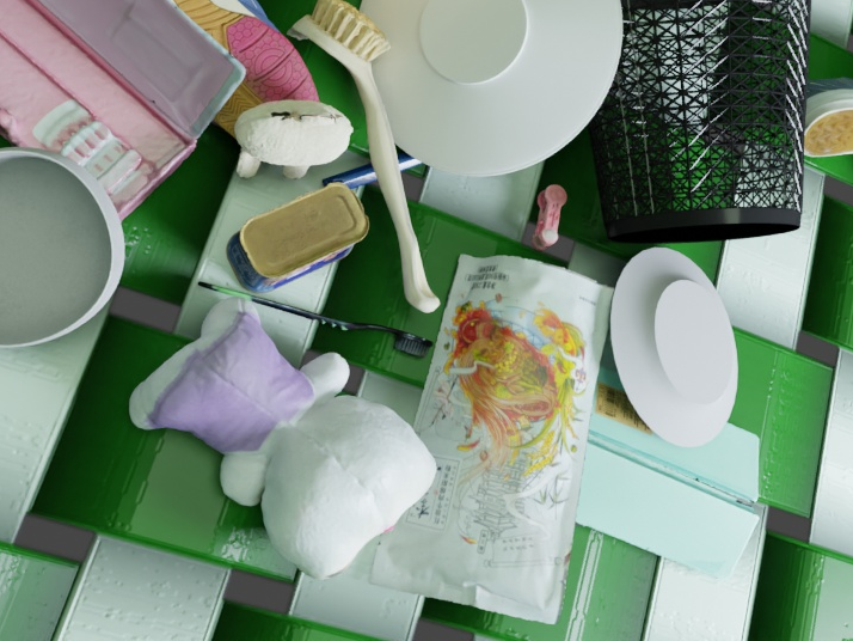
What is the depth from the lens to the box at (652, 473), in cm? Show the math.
Edges: (589, 444), (758, 512)
True span parallel to the image plane ≈ 15.3 cm
Span in the image = sqrt((758 - 589)^2 + (512 - 444)^2) = 182 px
Focal length ≈ 1100 px
Distance from the camera = focal length * true span / span in the image = 1100 * 15.3 / 182 = 92.5 cm
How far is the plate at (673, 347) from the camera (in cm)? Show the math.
Edges: (648, 248), (697, 447)
True span parallel to the image plane ≈ 17.5 cm
Span in the image = sqrt((697 - 648)^2 + (447 - 248)^2) = 205 px
Distance from the camera = focal length * true span / span in the image = 1100 * 17.5 / 205 = 93.9 cm
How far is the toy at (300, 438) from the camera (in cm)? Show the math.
Edges: (186, 345), (393, 527)
True span parallel to the image plane ≈ 19.9 cm
Span in the image = sqrt((393 - 186)^2 + (527 - 345)^2) = 276 px
Distance from the camera = focal length * true span / span in the image = 1100 * 19.9 / 276 = 79.3 cm
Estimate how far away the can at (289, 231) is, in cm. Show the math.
Edges: (232, 269), (364, 208)
True span parallel to the image plane ≈ 11.0 cm
Span in the image = sqrt((364 - 232)^2 + (269 - 208)^2) = 145 px
Distance from the camera = focal length * true span / span in the image = 1100 * 11.0 / 145 = 83.4 cm
